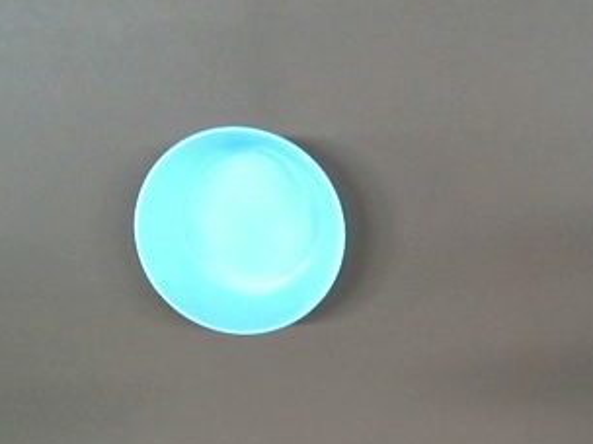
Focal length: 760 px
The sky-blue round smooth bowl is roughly 12.2 centimetres across.
